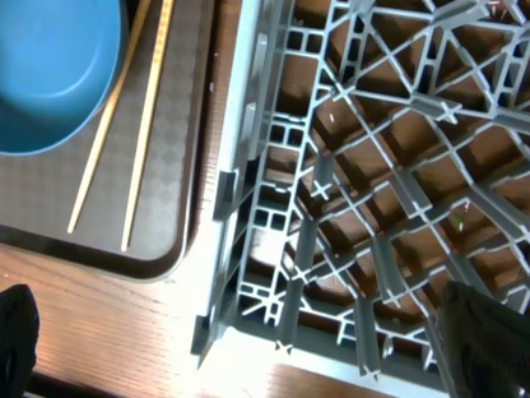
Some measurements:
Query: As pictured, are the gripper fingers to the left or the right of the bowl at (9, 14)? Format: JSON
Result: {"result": "right"}
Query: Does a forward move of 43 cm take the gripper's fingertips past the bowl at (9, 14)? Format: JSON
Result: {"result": true}
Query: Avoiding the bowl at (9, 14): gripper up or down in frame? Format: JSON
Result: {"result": "down"}
